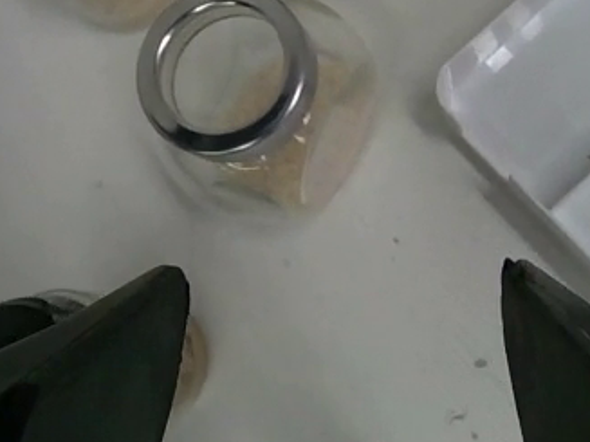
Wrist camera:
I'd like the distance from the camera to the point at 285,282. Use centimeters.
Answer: Looks like 36.2 cm.
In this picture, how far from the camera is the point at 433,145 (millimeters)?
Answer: The point at 433,145 sits about 349 mm away.
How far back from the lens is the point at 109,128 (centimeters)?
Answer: The depth is 39.8 cm.
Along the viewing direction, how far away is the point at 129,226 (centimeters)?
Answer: Maybe 38.8 cm.
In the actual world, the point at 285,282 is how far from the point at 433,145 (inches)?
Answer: That's roughly 4.0 in.
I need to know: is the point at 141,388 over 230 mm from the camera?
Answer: no
